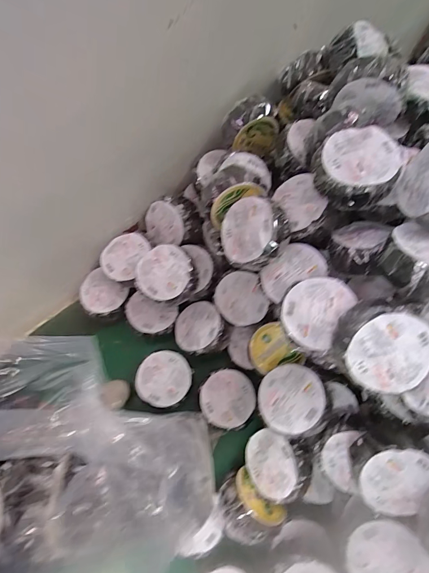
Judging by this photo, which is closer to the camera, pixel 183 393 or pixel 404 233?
pixel 404 233

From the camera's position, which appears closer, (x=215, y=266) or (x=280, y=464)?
(x=280, y=464)

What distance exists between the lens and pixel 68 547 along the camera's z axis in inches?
20.07

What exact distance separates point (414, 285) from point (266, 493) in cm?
61.0

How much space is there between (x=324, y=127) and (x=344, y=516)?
939 mm

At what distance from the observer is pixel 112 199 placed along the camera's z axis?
947 mm

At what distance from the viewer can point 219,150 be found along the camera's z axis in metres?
1.020

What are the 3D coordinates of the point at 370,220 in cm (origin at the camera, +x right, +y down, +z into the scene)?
(40.0, -16.8, 83.1)

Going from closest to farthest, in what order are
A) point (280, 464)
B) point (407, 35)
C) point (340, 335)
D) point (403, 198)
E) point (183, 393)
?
point (340, 335), point (403, 198), point (280, 464), point (183, 393), point (407, 35)

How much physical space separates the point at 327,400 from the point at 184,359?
1.398ft

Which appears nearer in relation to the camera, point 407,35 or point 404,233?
point 404,233

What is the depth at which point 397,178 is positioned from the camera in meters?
0.691

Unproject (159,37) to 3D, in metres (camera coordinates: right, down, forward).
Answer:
(-0.100, -0.452, 0.596)

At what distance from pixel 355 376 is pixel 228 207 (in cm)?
49.2

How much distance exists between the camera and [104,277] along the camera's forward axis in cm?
106.5

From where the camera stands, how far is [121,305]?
3.440 ft

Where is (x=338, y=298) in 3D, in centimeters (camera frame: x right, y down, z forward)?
(26.8, 2.6, 69.6)

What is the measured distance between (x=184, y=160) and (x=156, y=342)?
0.598 m

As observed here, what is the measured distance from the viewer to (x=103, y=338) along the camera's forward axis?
1.095 meters

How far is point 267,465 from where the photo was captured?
82.4 cm

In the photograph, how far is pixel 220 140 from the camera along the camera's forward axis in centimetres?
97.6

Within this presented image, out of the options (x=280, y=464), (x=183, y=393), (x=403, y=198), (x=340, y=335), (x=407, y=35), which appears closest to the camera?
(x=340, y=335)

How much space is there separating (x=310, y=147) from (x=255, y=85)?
0.543 metres
